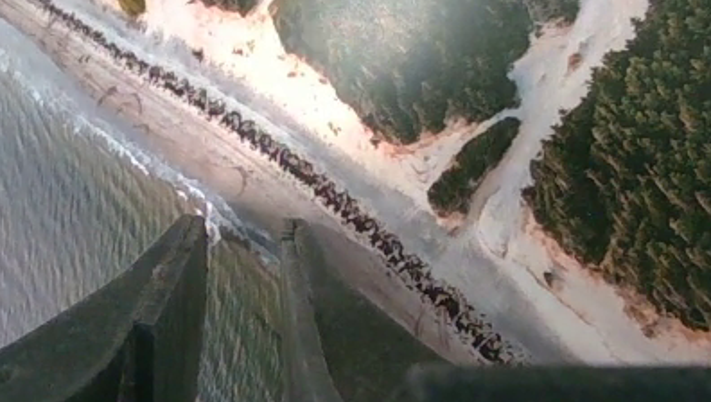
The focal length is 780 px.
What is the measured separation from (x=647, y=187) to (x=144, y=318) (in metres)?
0.079

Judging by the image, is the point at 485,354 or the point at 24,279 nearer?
the point at 485,354

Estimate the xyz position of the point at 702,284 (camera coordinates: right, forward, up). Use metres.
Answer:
(0.053, 0.128, -0.013)

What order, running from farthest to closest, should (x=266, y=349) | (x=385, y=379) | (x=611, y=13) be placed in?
(x=266, y=349)
(x=611, y=13)
(x=385, y=379)

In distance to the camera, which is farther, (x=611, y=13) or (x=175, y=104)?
(x=175, y=104)

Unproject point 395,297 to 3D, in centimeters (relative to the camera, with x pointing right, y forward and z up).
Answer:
(0.7, 15.1, -1.8)

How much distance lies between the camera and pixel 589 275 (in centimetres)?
13.4

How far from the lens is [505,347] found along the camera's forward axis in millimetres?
146

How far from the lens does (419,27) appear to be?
128 mm

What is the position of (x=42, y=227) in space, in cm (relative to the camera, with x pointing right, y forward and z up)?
(-7.3, 17.6, -0.6)

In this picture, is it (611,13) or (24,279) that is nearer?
(611,13)

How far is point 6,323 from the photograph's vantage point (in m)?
0.194

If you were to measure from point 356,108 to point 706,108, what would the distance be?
5.4 cm

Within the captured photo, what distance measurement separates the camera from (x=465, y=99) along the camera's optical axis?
0.425 feet

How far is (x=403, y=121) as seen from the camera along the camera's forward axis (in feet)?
0.444

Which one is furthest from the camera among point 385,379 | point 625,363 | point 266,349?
point 266,349

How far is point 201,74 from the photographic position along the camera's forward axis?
0.145m

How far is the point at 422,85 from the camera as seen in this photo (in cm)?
13.1

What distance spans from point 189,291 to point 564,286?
0.063 meters

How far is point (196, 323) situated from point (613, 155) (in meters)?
0.072

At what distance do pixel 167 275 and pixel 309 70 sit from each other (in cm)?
4.8

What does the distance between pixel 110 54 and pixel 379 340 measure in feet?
0.301

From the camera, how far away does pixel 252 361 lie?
0.560 feet
